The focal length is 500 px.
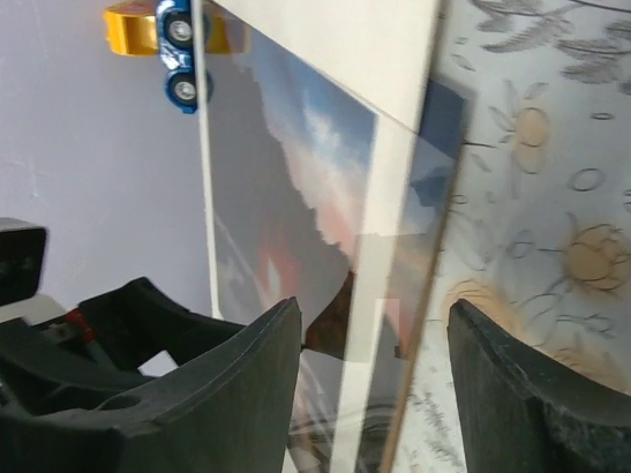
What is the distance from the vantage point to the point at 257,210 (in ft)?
1.171

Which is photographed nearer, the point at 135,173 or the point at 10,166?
the point at 10,166

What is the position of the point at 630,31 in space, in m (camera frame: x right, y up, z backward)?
(0.066, 0.043, -0.098)

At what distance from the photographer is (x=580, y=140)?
0.113 metres

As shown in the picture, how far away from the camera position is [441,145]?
0.522 ft

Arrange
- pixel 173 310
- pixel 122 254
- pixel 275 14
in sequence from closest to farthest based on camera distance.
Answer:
pixel 275 14 < pixel 173 310 < pixel 122 254

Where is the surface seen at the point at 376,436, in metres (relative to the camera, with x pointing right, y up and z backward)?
(0.031, -0.100, -0.246)

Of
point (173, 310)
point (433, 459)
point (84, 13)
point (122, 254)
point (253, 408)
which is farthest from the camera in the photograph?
point (122, 254)

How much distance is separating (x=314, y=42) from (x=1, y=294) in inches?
8.00

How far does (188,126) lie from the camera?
53.0 cm

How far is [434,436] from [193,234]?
0.453 metres

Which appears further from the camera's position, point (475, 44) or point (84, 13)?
point (84, 13)

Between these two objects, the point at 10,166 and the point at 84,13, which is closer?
the point at 84,13

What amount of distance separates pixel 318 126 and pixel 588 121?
0.146 m

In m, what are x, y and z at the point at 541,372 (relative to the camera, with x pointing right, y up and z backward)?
(0.040, -0.024, -0.083)

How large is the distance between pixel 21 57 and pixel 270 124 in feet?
0.899

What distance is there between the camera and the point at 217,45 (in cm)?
36.6

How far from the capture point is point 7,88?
454mm

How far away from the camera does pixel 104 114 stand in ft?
1.624

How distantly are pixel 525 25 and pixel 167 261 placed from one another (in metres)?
0.542

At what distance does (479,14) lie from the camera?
0.136 meters

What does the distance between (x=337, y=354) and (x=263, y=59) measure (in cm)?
17.1

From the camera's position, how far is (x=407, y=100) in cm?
17.1
